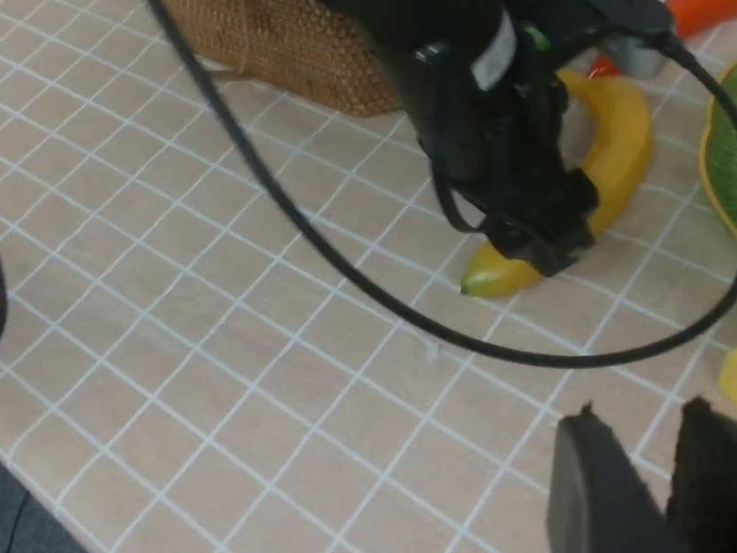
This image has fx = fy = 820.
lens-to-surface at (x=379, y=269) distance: 52 centimeters
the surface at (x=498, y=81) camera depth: 37 centimeters
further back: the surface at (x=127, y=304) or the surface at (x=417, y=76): the surface at (x=127, y=304)
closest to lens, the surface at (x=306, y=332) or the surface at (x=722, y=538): the surface at (x=722, y=538)
